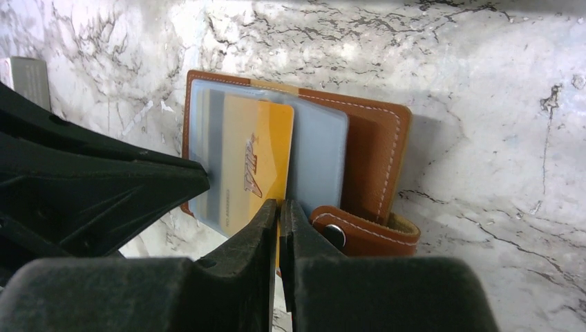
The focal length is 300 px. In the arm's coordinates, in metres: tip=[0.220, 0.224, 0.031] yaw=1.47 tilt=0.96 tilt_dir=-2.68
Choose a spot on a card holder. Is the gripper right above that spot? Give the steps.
Card holder: pixel (381, 234)
Where the gripper would land: (304, 197)
Offset right in the picture ~ 0.055 m
Offset up in the picture ~ -0.001 m
Picture right, in the arm's axes = (cos(yaw), sin(yaw)) = (cos(1.47), sin(1.47)) = (0.101, 0.995)
Picture up, in the arm's axes = (-sin(yaw), cos(yaw)) = (-0.995, 0.101)
Move = offset right * picture right + offset up * picture up = 0.055 * (0.101, 0.995) + (-0.001) * (-0.995, 0.101) = (0.007, 0.055) m
Target = tip + move = (0.220, 0.224) + (0.007, 0.055) = (0.227, 0.279) m
Length of the move = sqrt(0.007**2 + 0.055**2) = 0.055 m
Lined up (within 0.02 m)? 0.055 >= 0.02, so no
